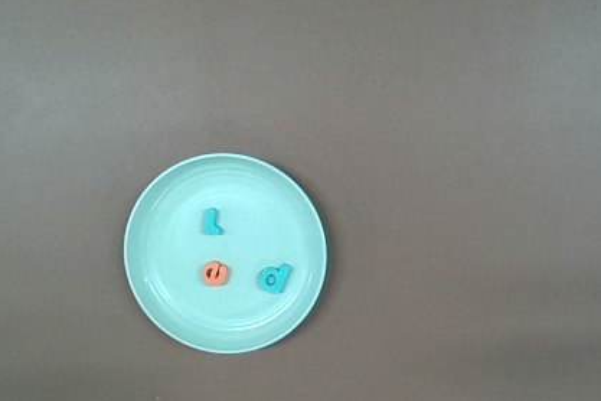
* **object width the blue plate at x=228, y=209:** 7.8 inches
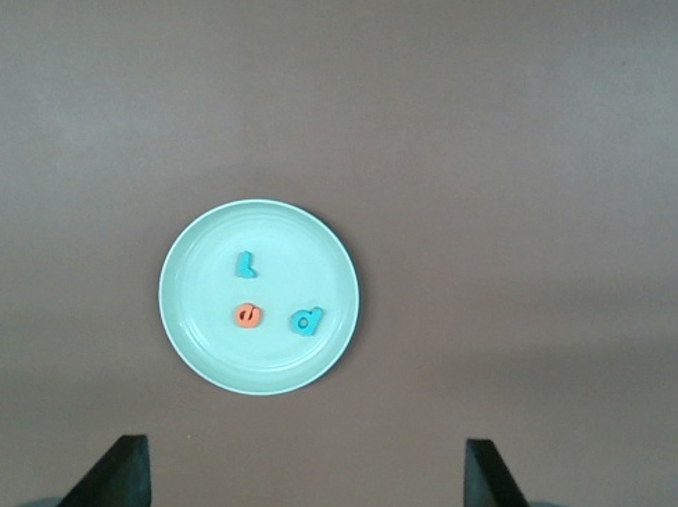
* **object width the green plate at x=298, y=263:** 7.8 inches
